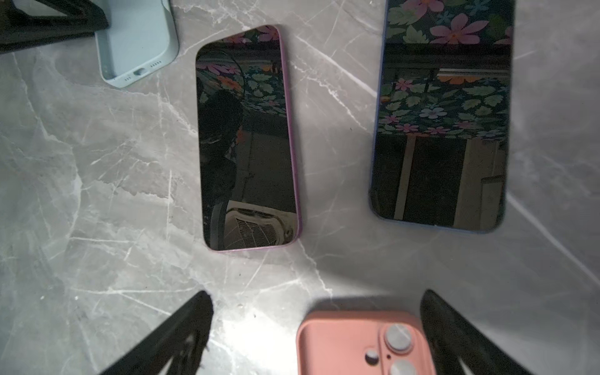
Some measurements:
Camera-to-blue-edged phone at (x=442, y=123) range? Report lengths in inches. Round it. 5 inches
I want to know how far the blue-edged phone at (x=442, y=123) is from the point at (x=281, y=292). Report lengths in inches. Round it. 6 inches
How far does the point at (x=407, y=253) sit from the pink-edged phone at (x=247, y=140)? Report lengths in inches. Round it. 5 inches
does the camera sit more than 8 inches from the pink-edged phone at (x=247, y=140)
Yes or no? no
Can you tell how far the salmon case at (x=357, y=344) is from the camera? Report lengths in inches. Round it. 5 inches
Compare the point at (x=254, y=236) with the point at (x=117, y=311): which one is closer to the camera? the point at (x=254, y=236)
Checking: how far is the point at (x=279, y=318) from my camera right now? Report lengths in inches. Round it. 5 inches
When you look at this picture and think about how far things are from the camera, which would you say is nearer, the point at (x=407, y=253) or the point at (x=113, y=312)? the point at (x=407, y=253)
